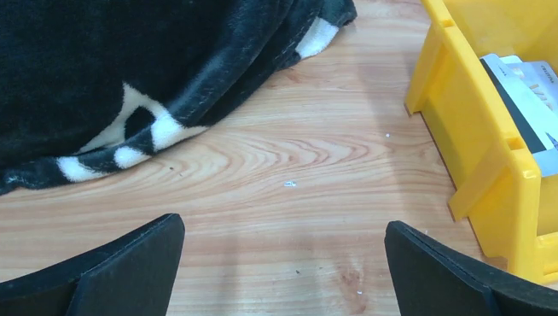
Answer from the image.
Along the camera's viewing axis, pixel x=170, y=269 is 6 inches out.
From pixel x=334, y=95 to pixel x=170, y=269 it is 8 inches.
distance from pixel x=276, y=171 to pixel x=543, y=77 is roughly 8 inches
In camera coordinates, pixel x=542, y=125 has a depth of 9 inches.
The range from the camera to pixel x=46, y=46 is 8 inches.
The camera sees pixel x=334, y=95 at a depth of 12 inches.
